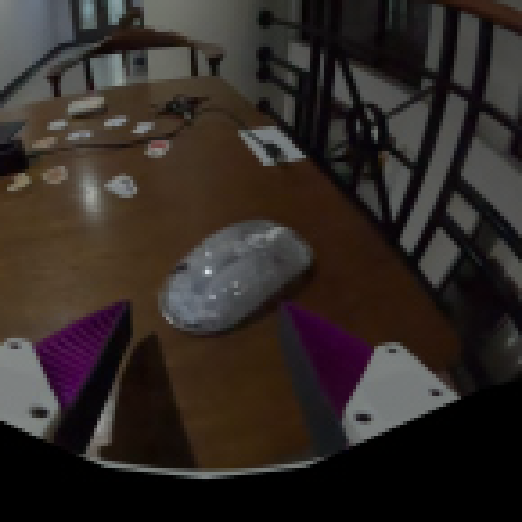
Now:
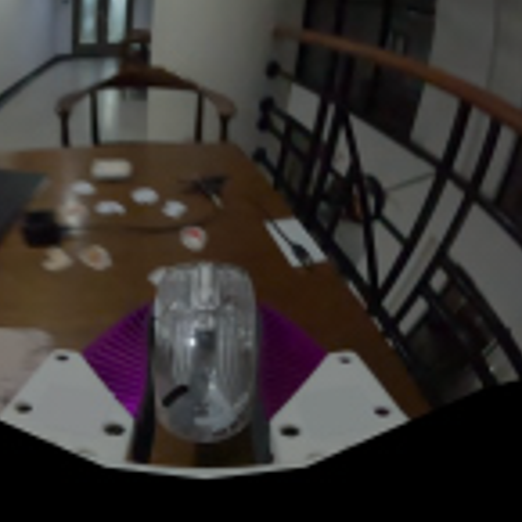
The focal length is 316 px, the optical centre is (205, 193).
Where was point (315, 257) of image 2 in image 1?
[290, 156]
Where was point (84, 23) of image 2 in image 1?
[83, 9]
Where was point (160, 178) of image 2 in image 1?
[133, 106]
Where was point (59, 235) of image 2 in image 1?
[27, 163]
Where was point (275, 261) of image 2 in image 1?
[246, 162]
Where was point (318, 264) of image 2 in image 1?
[294, 163]
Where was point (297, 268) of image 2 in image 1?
[269, 167]
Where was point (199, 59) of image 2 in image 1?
[190, 17]
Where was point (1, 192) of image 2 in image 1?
out of view
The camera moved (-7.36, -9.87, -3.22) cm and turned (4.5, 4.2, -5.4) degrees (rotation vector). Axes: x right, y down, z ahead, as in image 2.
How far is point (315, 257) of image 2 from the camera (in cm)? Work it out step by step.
In image 1: (290, 156)
Lens distortion: too large to triangulate
Estimated depth ≈ 43.5 cm
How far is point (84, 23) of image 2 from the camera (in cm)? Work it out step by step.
In image 1: (83, 9)
Lens distortion: too large to triangulate
Estimated depth ≈ 576.1 cm
